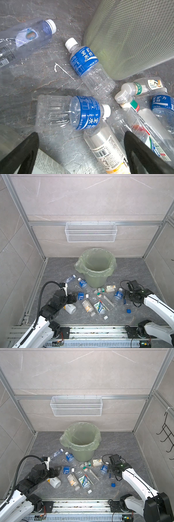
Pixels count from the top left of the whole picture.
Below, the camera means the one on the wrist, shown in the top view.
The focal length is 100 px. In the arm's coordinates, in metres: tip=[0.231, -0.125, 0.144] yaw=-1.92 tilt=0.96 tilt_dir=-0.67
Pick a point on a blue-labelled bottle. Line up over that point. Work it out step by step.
Blue-labelled bottle: at (75, 112)
Spot straight below the gripper: (55, 134)
Gap right in the image ~ 0.022 m
Gap up in the image ~ 0.035 m
Image right, in the arm's axes = (cos(yaw), sin(yaw)) = (cos(-1.92), sin(-1.92)) = (-0.342, -0.940)
Image up, in the arm's axes = (-sin(yaw), cos(yaw)) = (0.940, -0.342)
Move = gap right * image right + gap up * image up = 0.022 * (-0.342, -0.940) + 0.035 * (0.940, -0.342) = (0.025, -0.033) m
New position = tip + move = (0.231, -0.125) + (0.025, -0.033) = (0.256, -0.158) m
Length of the move = sqrt(0.025**2 + (-0.033)**2) = 0.041 m
Lined up before moving (within 0.02 m)? 0.041 >= 0.02, so no
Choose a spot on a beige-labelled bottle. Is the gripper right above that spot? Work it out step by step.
Beige-labelled bottle: at (107, 149)
Spot straight below the gripper: (55, 134)
Gap right in the image ~ 0.092 m
Gap up in the image ~ -0.025 m
Image right, in the arm's axes = (cos(yaw), sin(yaw)) = (cos(-1.92), sin(-1.92)) = (-0.342, -0.940)
Image up, in the arm's axes = (-sin(yaw), cos(yaw)) = (0.940, -0.342)
Move = gap right * image right + gap up * image up = 0.092 * (-0.342, -0.940) + (-0.025) * (0.940, -0.342) = (-0.055, -0.078) m
New position = tip + move = (0.231, -0.125) + (-0.055, -0.078) = (0.176, -0.203) m
Length of the move = sqrt((-0.055)**2 + (-0.078)**2) = 0.095 m
Lined up (within 0.02 m)? 0.095 >= 0.02, so no
